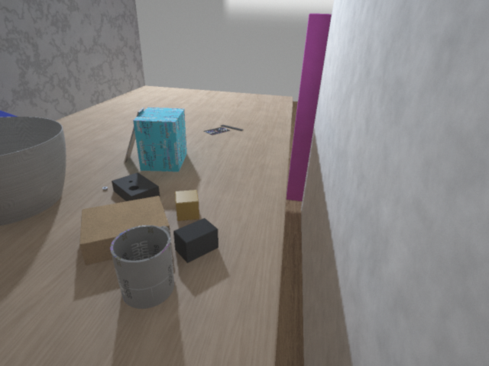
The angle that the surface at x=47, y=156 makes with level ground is 84 degrees.
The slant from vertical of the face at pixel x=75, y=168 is 90 degrees.
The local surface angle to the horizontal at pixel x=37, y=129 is 84 degrees.
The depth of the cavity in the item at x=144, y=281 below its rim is 8.1 centimeters.
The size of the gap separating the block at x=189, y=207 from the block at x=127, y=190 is 6.6 centimeters.
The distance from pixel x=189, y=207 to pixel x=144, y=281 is 20.9 centimeters.
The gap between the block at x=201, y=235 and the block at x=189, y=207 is 5.5 centimeters.
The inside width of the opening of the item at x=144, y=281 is 7.0 centimeters.
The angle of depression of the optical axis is 28 degrees.
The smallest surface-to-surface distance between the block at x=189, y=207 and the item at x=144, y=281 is 10.1 centimeters.
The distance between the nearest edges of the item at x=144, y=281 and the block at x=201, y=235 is 1.3 centimeters.
